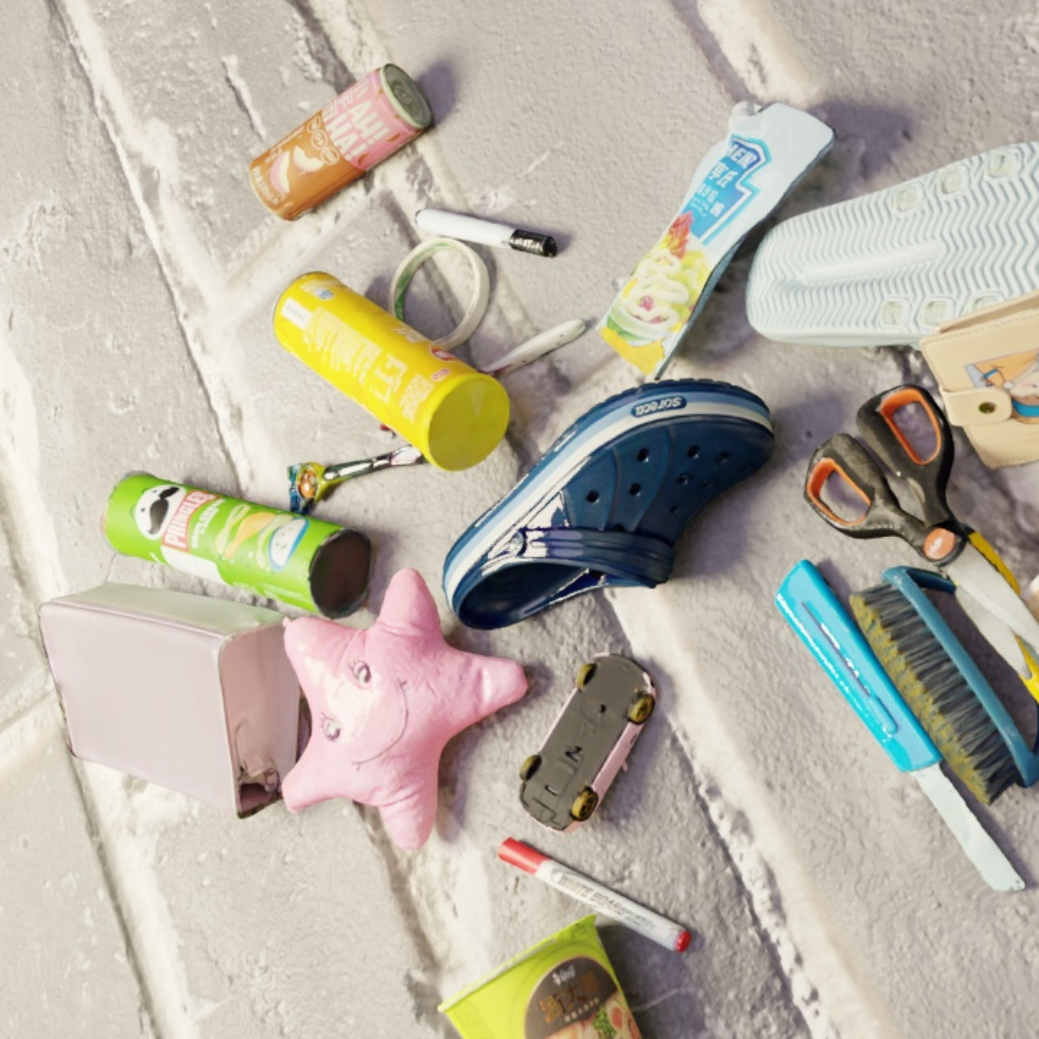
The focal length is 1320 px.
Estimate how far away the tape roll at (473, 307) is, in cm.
99.5
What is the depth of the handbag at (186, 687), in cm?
101.1
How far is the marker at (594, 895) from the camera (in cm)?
85.6
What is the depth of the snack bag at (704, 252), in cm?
86.2
